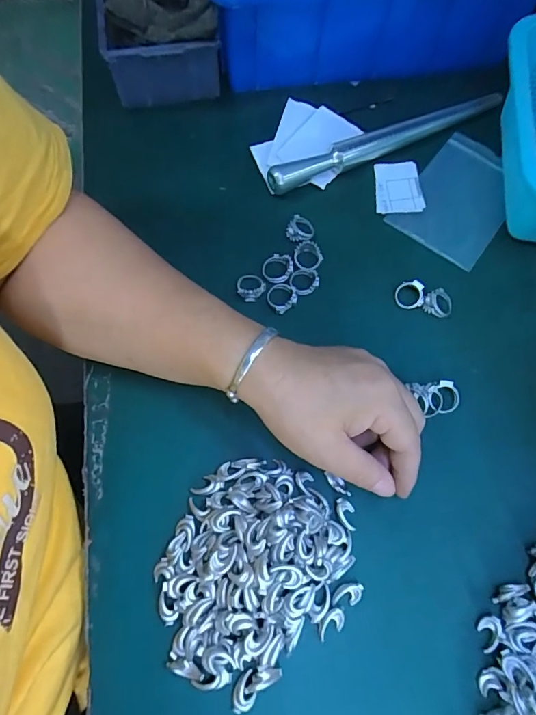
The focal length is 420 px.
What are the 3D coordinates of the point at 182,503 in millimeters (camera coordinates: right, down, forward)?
(-54, 92, 266)

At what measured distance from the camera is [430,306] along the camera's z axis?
12.39 inches

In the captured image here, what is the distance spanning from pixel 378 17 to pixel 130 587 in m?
0.454

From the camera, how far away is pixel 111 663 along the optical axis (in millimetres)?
235

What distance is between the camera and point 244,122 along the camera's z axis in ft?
1.241

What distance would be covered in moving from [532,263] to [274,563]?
29.8cm

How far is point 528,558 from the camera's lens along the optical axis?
0.853ft

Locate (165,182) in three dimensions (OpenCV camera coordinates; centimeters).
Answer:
(-9.3, -15.9, 38.2)

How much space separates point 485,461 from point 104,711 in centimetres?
27.1

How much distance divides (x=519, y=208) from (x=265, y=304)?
0.200 meters

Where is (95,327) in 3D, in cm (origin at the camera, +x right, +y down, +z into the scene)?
(-10.4, -1.8, 25.5)

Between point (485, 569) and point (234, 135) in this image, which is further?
point (234, 135)

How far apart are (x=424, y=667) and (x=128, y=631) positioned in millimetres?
170

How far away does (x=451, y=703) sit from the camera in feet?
0.767

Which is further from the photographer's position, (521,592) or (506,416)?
(506,416)

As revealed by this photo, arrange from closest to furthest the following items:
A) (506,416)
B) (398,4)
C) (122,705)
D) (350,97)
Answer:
(122,705) < (506,416) < (398,4) < (350,97)

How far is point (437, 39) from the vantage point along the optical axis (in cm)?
36.2

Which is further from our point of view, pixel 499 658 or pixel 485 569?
pixel 485 569

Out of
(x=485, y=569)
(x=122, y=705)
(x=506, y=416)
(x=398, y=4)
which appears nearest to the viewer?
(x=122, y=705)

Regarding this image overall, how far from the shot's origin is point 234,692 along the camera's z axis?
0.229 meters

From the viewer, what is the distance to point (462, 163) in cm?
36.8

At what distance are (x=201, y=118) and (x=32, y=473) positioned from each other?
351 millimetres

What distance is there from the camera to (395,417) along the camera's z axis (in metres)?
0.231
